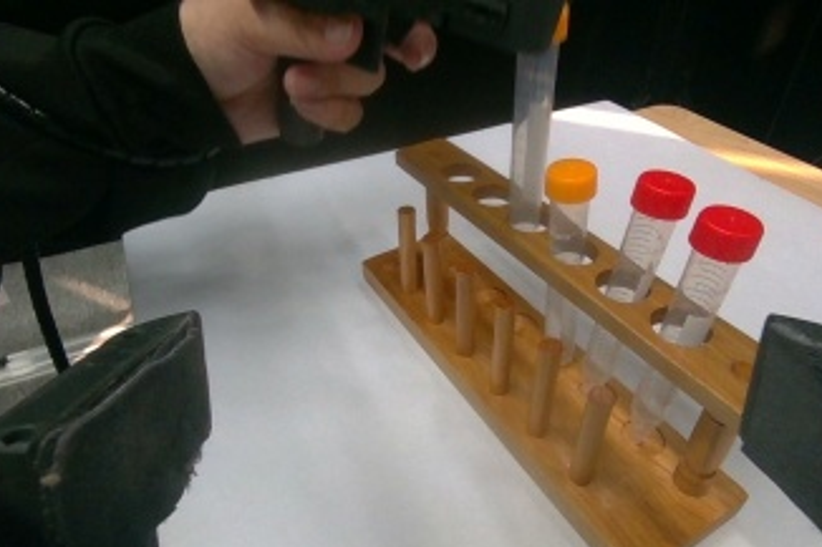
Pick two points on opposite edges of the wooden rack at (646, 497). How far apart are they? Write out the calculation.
True size: about 25.0 cm
Edge pixels: (420, 144), (731, 515)
Size in the image = sqrt((731 - 420)^2 + (515 - 144)^2) = 484 px
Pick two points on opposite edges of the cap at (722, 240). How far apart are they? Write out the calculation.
True size: about 1.9 cm
Edge pixels: (715, 259), (736, 210)
Size in the image = sqrt((736 - 715)^2 + (259 - 210)^2) = 53 px
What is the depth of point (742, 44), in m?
1.298
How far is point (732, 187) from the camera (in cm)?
45.2
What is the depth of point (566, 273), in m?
0.237
